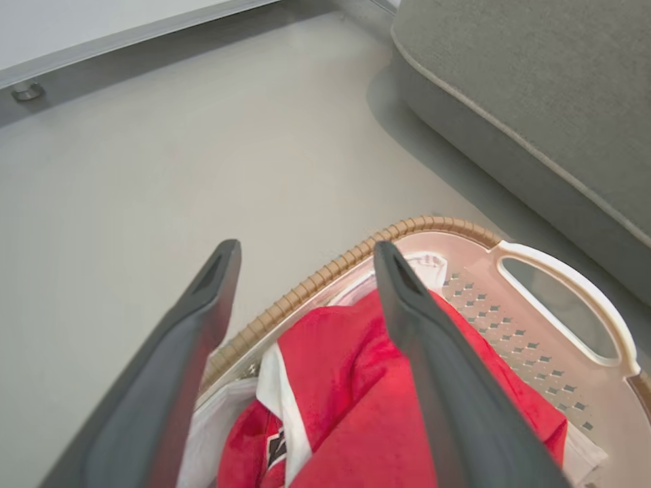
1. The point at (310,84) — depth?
Approx. 0.50 m
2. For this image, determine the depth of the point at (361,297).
Approx. 0.23 m
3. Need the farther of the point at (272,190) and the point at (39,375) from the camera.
The point at (272,190)
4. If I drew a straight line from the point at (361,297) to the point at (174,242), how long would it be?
Approx. 0.22 m
